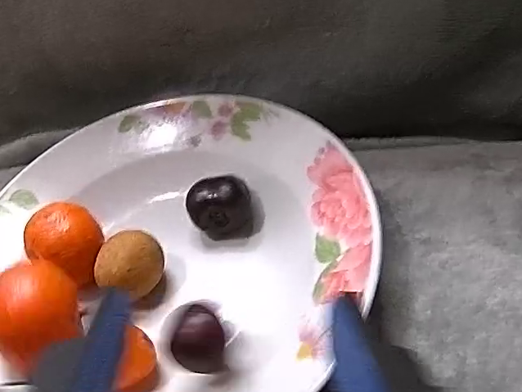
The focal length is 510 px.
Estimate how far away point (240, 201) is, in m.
0.202
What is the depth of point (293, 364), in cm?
14.4
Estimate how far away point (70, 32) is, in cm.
23.3
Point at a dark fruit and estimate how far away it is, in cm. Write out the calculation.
Location: (218, 205)
Endpoints: (188, 212), (251, 202)
Size in the image = √((251 − 188)² + (212 − 202)²) = 64 px
Physical size ≈ 2.6 cm
Distance from the camera = focal length × physical size / size in the image = 510 × 2.6 / 64 = 20.7 cm
